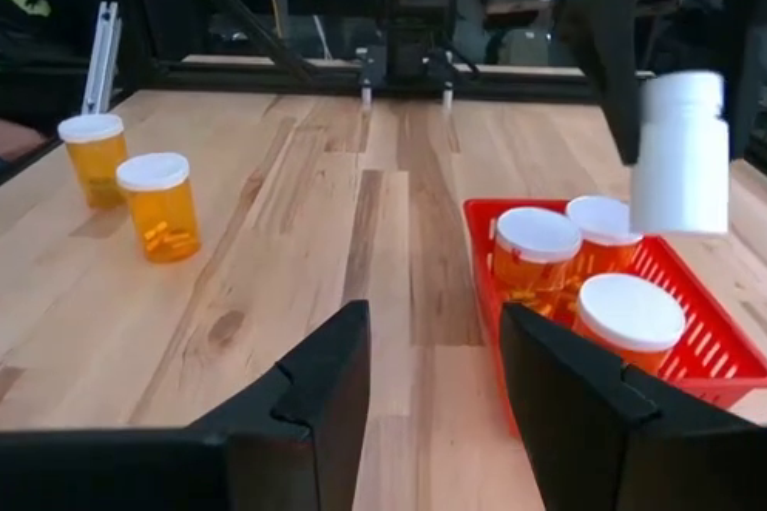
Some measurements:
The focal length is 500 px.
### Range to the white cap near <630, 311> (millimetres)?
221

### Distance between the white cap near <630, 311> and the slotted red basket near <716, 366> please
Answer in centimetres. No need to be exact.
6

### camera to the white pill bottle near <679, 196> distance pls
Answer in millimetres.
213

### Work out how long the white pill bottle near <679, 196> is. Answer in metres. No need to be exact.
0.07

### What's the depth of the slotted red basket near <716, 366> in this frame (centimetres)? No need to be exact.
23

